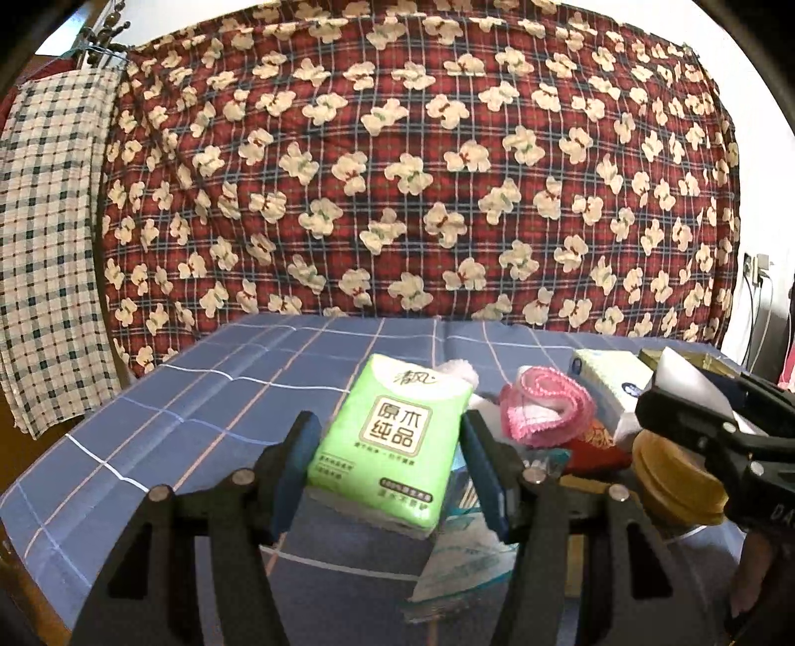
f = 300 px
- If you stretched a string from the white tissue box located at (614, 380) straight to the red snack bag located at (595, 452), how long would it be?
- around 3.7 in
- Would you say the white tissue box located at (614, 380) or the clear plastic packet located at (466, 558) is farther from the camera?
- the white tissue box
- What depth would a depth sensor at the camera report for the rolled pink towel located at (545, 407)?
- around 6.8 in
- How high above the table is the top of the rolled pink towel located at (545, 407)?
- around 3.2 in
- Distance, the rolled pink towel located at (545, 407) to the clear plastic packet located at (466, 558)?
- around 4.2 in
